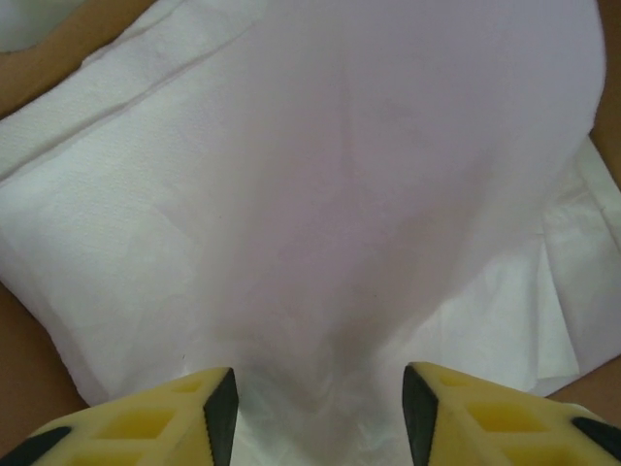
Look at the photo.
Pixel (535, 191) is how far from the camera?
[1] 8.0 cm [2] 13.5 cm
[2]

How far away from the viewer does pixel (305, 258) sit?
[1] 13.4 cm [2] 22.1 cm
[1]

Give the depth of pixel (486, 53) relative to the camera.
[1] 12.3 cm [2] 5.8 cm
[1]

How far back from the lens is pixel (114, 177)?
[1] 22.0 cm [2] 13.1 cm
[2]

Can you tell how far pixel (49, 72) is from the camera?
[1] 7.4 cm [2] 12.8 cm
[2]

